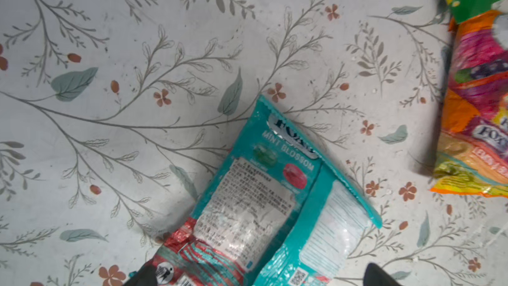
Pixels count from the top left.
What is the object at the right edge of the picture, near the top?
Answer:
A shiny, colorful packet
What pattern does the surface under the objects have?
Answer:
It has thin branches with leaves and small brown flowers on a pale background.
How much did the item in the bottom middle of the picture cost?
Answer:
Can't tell from the photo
distance from camera to the teal packet at <261, 216>? [centimeters]
Answer:
14.5 cm.
Estimate how far the teal packet at <261, 216> sits to the left or right of the gripper tips. [centimeters]
Answer:
0.3 cm to the right.
